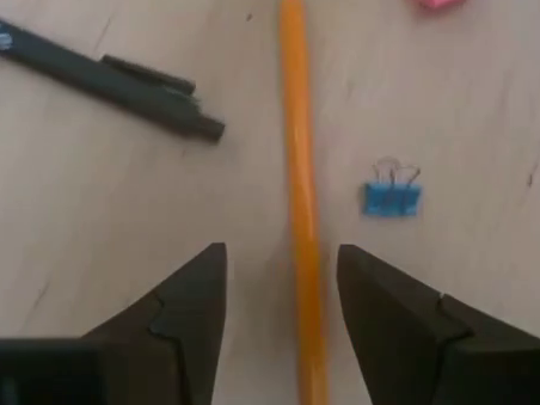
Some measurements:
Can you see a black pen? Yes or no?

Yes

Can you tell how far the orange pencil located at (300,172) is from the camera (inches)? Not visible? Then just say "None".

The orange pencil located at (300,172) sits about 4.3 in away.

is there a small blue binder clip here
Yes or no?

Yes

